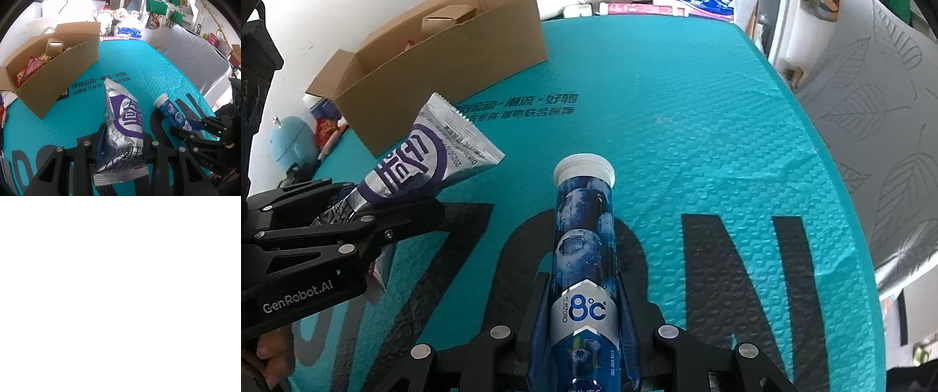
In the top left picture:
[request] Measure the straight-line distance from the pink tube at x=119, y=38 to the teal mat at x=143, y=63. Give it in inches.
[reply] 8.9 in.
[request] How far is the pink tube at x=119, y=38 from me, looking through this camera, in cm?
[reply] 37.5 cm.
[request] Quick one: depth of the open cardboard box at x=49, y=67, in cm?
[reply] 10.7 cm.
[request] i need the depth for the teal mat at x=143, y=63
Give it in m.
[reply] 0.275 m.
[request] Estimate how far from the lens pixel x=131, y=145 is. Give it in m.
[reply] 0.074 m.
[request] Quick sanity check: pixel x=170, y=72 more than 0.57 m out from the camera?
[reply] No.
